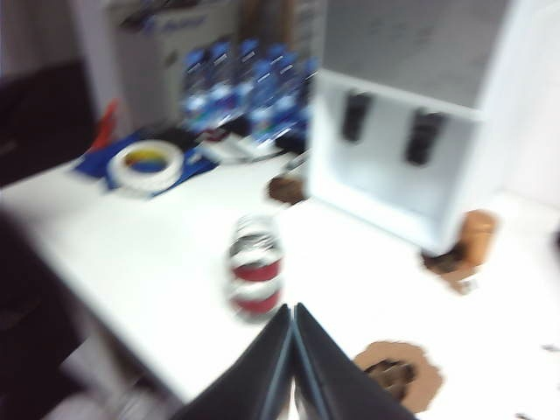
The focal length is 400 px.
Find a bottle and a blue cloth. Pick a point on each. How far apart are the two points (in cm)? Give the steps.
Bottle: pixel (195, 98), depth ≈ 87.2 cm
Blue cloth: pixel (94, 162), depth ≈ 76.5 cm
Offset in the image plane ≈ 22.8 cm
Depth offset = 87.2 − 76.5 = 10.7 cm
Distance = √(offset in the image plane² + depth offset²) = √(22.8² + 10.7²) = 25.2 cm
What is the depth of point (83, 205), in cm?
67.9
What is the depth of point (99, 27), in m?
2.061
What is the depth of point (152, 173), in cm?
69.1
